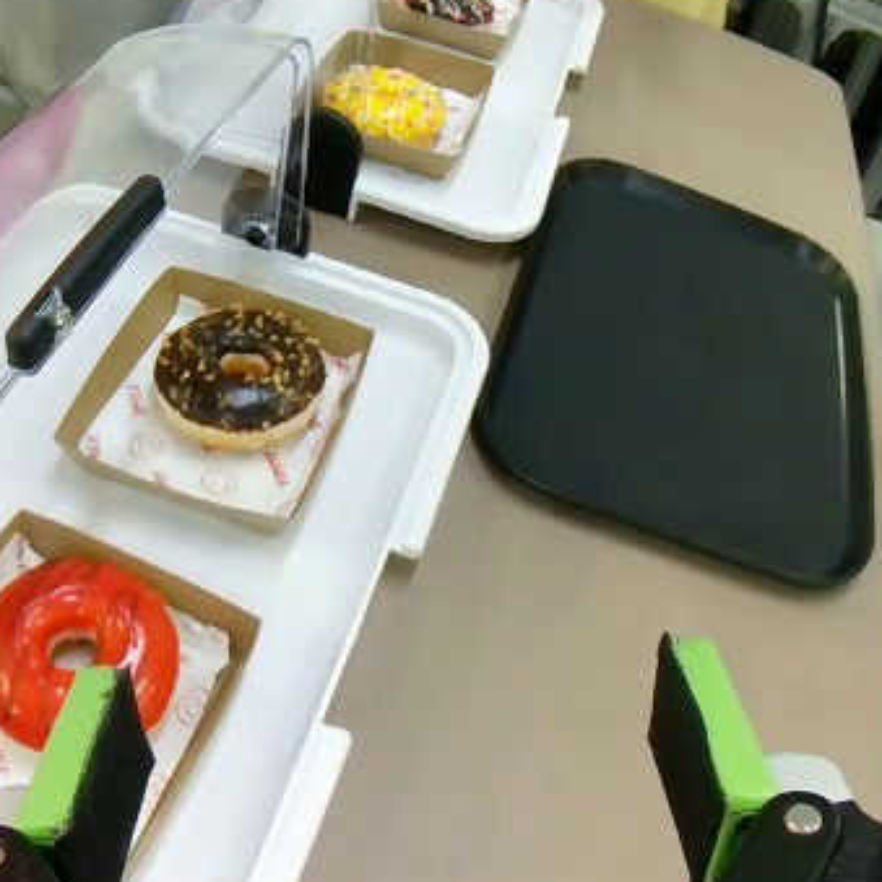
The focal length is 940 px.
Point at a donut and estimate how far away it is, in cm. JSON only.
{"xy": [240, 370], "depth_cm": 51.3}
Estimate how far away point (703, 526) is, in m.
0.520
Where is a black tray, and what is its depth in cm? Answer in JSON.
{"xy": [675, 383], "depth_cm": 59.2}
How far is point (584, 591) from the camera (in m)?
0.483
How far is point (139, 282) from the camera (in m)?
0.578
